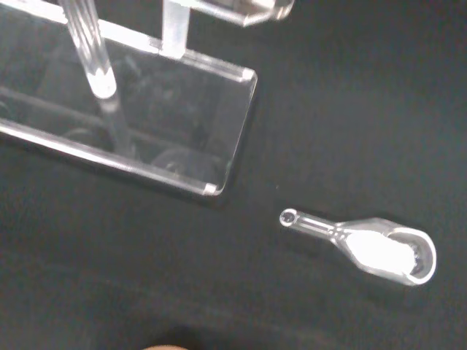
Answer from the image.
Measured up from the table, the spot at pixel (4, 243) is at 0.0 inches.
